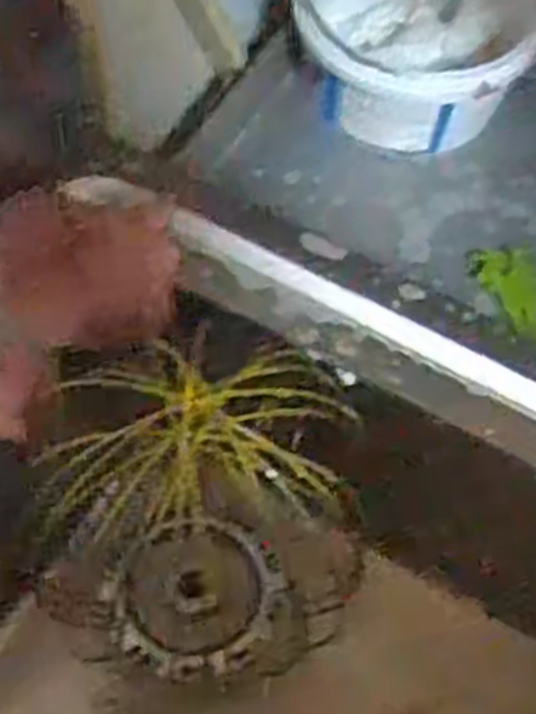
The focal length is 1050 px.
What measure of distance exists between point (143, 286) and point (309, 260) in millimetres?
107

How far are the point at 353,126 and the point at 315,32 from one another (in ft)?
0.275

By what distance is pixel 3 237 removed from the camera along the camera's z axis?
645 millimetres

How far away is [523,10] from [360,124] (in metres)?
0.179

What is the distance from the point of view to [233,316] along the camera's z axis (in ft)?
2.219

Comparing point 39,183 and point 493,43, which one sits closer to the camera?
point 39,183

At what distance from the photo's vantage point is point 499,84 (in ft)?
2.817

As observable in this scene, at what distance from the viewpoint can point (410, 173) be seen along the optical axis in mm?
944

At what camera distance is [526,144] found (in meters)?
0.919

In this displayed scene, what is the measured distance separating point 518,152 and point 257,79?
239mm

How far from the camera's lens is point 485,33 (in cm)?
96.0

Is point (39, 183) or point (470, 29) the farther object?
point (470, 29)

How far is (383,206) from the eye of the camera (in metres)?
0.921

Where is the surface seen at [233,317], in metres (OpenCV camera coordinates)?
(-0.022, -0.025, 0.677)

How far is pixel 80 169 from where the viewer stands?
0.678m

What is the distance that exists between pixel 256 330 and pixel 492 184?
1.168 ft

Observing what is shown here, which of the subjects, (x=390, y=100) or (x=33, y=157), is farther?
(x=390, y=100)

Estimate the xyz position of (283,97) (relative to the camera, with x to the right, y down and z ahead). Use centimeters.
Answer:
(1.4, -23.3, 96.0)

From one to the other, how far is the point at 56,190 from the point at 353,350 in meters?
0.212

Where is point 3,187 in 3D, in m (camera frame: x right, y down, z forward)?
(-0.163, -0.104, 0.647)

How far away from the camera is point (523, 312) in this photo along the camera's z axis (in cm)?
85.7
